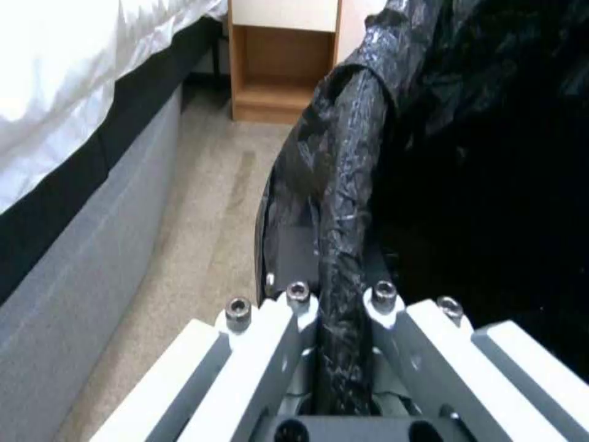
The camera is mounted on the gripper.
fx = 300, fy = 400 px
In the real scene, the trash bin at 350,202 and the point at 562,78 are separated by 15.5 cm, point to point.
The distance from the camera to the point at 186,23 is 77.7 cm.
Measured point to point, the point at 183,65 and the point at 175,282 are 50.9 cm apart.
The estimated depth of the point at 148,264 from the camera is 66.8 cm.
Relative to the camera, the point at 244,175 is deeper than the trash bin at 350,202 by 84.3 cm.
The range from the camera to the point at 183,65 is 88.1 cm.
